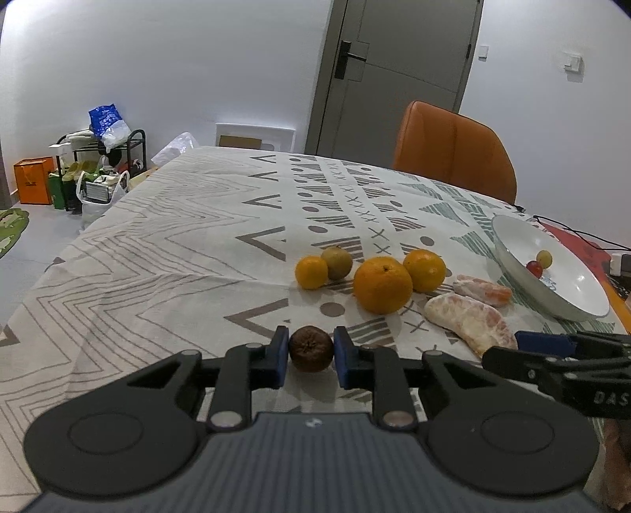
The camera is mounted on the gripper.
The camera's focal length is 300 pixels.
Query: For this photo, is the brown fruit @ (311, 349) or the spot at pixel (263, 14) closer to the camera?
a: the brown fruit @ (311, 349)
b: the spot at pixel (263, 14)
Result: a
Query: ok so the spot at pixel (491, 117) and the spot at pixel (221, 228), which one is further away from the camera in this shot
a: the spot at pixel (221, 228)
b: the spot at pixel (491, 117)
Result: b
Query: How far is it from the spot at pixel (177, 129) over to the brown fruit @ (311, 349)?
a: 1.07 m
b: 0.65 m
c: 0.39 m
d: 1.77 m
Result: d
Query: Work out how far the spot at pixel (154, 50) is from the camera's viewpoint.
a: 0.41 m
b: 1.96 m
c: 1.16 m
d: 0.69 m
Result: c
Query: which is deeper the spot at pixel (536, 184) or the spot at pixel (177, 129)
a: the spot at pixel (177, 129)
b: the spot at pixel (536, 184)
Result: a
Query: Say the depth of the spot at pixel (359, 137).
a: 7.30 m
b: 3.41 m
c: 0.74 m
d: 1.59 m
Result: d
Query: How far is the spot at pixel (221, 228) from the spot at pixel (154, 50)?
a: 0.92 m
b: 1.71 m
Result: b
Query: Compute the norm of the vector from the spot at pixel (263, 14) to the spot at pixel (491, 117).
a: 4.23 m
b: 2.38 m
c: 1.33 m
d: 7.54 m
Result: c
